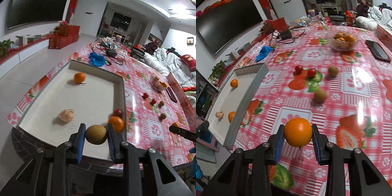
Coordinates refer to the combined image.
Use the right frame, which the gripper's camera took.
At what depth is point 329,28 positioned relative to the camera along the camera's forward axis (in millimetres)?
426

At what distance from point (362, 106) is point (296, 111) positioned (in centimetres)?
13.9

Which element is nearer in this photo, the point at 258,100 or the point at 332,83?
the point at 332,83

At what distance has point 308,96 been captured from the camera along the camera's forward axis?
20.0 centimetres

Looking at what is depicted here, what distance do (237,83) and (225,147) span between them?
246 mm

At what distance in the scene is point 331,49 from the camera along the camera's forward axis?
285 millimetres

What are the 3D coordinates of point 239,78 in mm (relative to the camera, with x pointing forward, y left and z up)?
(361, 244, 90)

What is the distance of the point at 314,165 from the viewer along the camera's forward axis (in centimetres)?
12.0

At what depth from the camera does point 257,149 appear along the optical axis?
0.215 ft

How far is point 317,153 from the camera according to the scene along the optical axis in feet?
0.227

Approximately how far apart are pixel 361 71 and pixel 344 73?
5.2 centimetres

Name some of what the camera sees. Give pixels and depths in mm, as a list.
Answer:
- orange (297,132): 91 mm

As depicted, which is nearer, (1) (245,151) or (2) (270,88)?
(1) (245,151)

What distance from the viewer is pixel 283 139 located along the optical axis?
0.324ft

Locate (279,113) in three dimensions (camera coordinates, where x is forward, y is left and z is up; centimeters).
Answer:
(20.0, 3.2, -3.3)

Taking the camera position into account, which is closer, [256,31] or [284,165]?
[284,165]

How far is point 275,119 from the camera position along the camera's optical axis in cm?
19.3

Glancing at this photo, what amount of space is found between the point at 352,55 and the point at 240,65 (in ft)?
1.656
